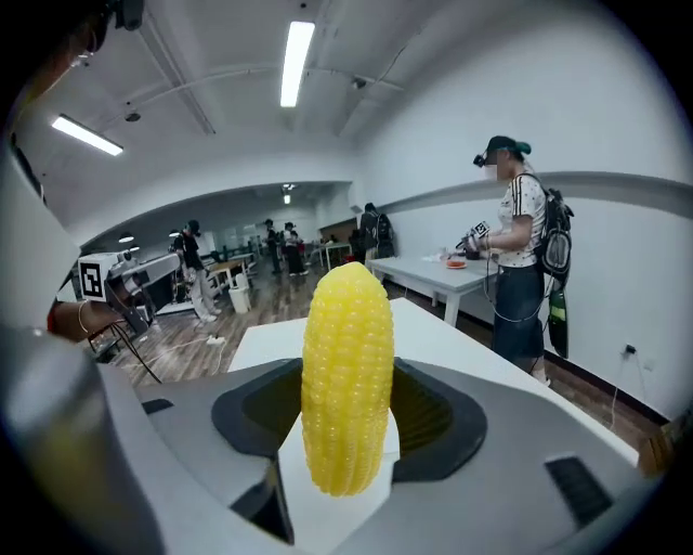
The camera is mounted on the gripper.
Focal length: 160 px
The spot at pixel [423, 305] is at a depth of 212.9 cm.
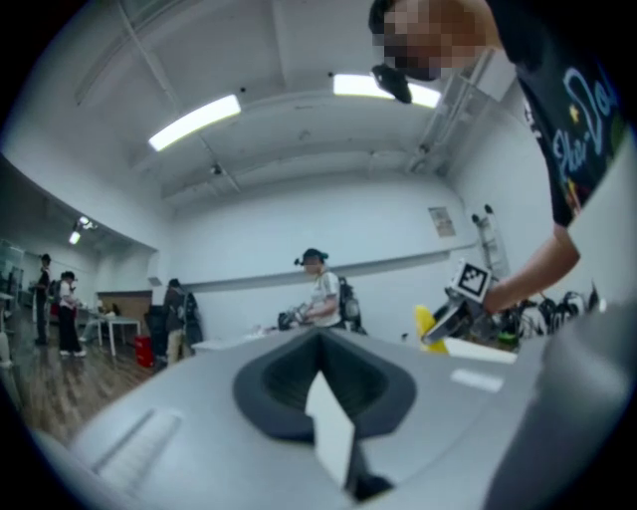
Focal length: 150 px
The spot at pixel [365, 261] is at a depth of 202.1 cm.
